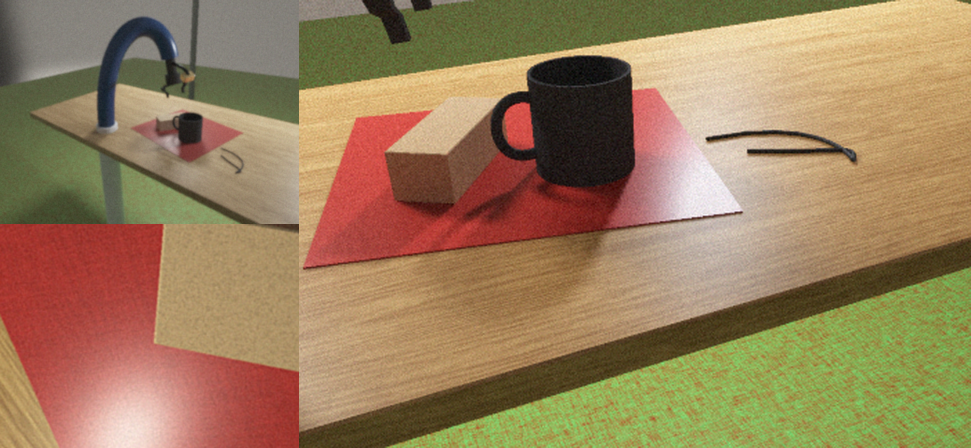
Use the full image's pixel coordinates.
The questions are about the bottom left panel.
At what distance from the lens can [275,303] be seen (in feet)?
0.573

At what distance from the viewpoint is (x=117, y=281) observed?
24.1 cm

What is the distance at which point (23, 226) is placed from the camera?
24.3 cm

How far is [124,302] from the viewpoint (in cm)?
24.4

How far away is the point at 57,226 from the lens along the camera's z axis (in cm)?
23.8
